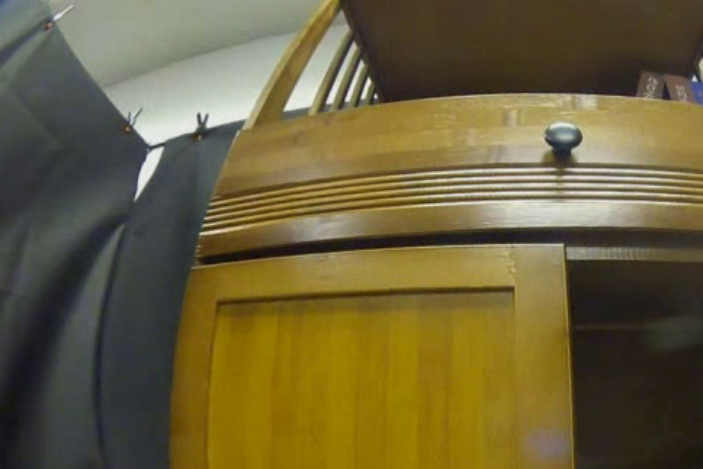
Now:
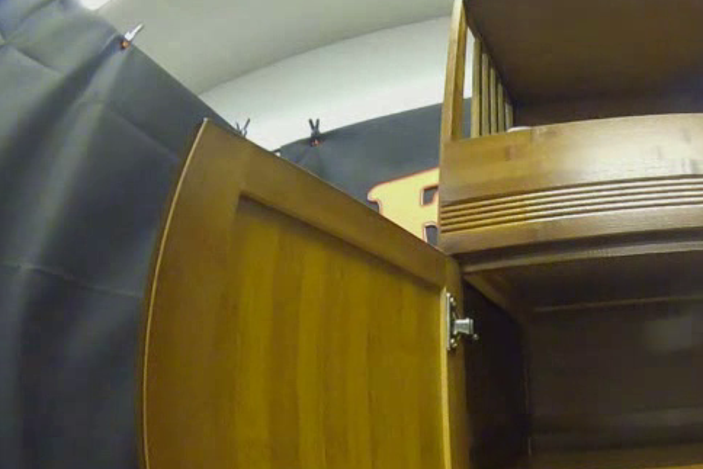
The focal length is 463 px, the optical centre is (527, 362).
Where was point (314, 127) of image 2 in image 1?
[201, 121]
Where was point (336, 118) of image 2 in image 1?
[226, 114]
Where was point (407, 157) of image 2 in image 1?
hidden
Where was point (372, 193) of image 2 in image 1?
hidden
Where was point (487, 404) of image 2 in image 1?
hidden
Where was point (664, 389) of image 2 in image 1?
hidden
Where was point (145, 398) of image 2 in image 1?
moved
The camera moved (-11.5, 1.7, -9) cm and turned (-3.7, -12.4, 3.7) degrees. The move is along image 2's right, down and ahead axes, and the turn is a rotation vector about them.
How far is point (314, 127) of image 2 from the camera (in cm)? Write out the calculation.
In image 1: (201, 121)
Lens distortion: too large to triangulate
Depth: about 111.7 cm
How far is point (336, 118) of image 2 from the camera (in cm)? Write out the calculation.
In image 1: (226, 114)
Lens distortion: too large to triangulate
Depth: about 112.6 cm
